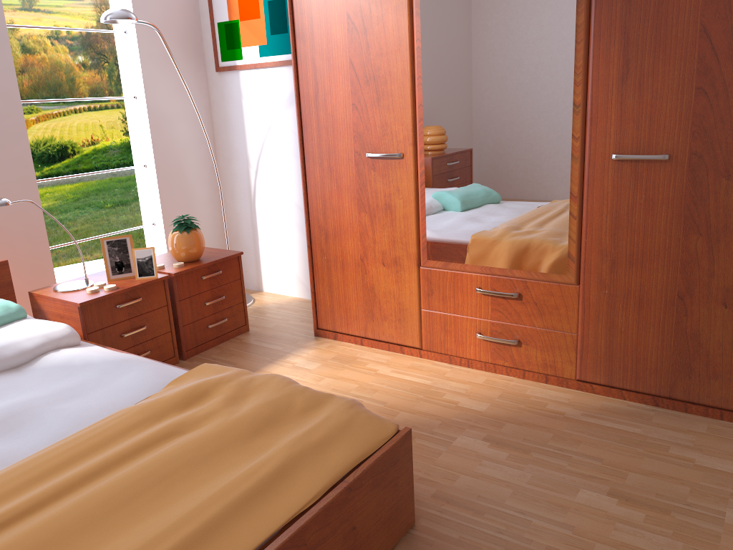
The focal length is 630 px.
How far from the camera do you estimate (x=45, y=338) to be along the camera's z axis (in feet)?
7.51

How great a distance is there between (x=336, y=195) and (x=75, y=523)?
187cm

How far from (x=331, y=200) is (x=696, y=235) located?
1510mm

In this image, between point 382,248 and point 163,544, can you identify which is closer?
point 163,544

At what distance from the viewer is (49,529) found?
1.29 metres

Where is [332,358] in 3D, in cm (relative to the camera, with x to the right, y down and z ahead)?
(-16, 38, 291)

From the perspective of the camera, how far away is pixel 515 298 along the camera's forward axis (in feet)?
8.32

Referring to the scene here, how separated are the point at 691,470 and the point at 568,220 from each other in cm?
92

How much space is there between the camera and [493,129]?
240 centimetres

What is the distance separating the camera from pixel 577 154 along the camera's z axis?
2.25 m

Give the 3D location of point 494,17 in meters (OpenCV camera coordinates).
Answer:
(0.46, -0.93, 2.29)

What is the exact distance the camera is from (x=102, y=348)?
7.73 ft

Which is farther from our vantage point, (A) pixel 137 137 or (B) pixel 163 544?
(A) pixel 137 137

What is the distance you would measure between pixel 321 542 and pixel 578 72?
172 centimetres

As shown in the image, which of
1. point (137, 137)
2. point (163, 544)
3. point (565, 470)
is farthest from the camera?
point (137, 137)

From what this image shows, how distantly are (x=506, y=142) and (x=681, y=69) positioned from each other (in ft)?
2.03

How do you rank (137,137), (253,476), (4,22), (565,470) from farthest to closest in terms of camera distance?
(137,137)
(4,22)
(565,470)
(253,476)

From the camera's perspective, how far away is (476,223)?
254 cm

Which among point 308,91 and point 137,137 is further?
point 137,137

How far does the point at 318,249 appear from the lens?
3044 mm

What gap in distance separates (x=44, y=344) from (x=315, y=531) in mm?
1410

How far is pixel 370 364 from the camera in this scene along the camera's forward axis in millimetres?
2822

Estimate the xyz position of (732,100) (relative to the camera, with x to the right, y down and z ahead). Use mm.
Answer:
(1125, -535, 1950)
